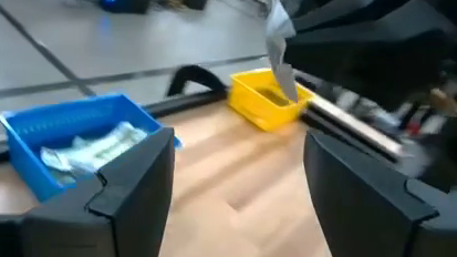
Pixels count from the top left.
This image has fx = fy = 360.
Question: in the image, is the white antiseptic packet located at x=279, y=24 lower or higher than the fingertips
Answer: higher

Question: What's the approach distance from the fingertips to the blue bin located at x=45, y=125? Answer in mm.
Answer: 248

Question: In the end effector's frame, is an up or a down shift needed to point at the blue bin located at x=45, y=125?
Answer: down

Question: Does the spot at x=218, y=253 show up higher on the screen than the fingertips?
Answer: no

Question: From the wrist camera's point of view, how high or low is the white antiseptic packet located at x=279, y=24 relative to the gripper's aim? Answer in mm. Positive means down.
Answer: -25

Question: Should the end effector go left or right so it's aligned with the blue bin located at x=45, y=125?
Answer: left

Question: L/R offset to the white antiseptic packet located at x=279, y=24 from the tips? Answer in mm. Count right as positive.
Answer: 23

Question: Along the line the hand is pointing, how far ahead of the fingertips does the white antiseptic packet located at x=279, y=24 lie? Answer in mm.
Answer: 82

